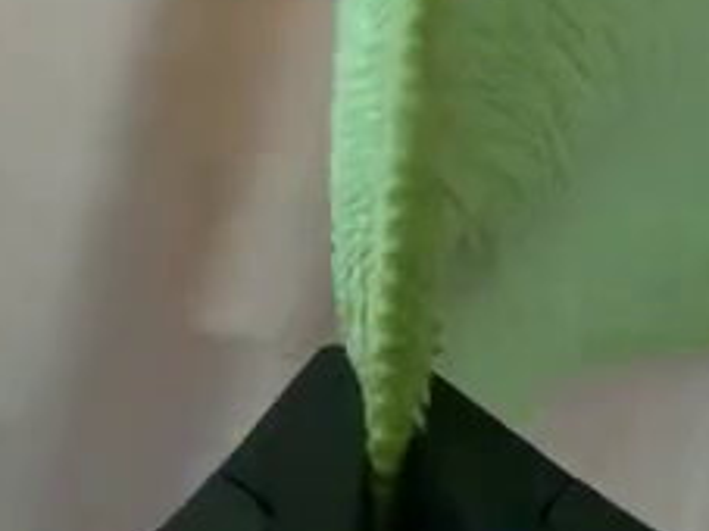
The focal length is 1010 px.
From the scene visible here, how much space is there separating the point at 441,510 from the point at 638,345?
0.589 feet

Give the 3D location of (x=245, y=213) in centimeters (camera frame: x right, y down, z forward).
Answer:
(-2.8, -1.3, 25.5)

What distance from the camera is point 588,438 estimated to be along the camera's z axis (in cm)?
25.0

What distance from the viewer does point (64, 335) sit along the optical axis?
0.860 feet

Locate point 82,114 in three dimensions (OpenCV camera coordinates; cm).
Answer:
(-7.1, -3.9, 25.7)

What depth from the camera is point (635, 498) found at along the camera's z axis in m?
0.250

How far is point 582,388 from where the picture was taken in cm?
24.8

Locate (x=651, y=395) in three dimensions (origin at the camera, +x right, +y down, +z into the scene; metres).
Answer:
(0.070, 0.031, 0.248)

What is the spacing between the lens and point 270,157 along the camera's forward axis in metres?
0.253

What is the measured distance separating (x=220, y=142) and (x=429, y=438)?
0.592 ft

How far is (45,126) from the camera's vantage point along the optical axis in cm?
25.9

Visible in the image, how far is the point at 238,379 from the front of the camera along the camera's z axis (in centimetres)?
25.8

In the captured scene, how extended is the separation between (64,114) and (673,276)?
0.156 m

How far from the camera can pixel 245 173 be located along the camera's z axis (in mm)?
254

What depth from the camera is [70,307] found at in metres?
0.261
